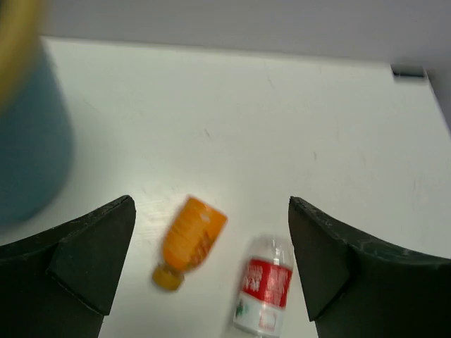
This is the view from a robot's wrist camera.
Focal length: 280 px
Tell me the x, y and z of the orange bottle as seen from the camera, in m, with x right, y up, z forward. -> (-0.030, -0.072, 0.350)
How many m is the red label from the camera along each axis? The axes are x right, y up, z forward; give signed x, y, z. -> (0.062, -0.144, 0.367)
